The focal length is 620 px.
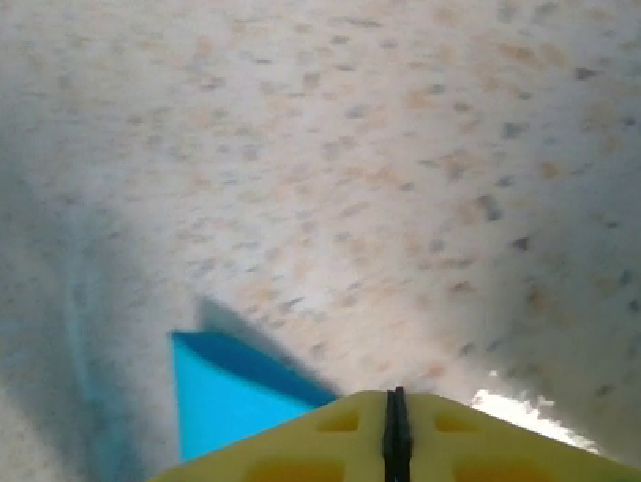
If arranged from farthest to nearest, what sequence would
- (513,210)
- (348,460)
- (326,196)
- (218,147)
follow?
(218,147)
(326,196)
(513,210)
(348,460)

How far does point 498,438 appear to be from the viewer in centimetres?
7.3

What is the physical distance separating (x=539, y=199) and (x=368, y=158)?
3.4 centimetres

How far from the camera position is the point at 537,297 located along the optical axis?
9.2 centimetres

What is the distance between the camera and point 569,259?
0.087 meters

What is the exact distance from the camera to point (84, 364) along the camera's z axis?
0.229m

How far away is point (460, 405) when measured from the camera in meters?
0.083

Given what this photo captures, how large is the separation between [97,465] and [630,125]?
0.734ft

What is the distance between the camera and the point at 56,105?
207mm

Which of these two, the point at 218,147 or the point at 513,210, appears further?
the point at 218,147

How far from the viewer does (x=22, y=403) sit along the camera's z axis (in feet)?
0.951

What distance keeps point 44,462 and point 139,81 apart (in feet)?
0.628

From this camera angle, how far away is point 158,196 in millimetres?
170

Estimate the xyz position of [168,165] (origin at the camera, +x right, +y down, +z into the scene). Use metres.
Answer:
(-0.039, -0.020, 0.163)

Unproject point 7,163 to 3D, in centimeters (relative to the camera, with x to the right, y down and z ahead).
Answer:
(-12.0, -3.0, 24.9)

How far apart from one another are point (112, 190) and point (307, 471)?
0.136 m

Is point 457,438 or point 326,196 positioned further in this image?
point 326,196

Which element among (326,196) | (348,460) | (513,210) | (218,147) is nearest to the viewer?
(348,460)

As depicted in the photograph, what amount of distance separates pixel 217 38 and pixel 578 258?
0.303 feet

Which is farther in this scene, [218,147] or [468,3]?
[218,147]

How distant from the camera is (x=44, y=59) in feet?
0.677

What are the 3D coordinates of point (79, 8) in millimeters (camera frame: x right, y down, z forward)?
(-70, -68, 183)

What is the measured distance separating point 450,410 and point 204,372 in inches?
3.20
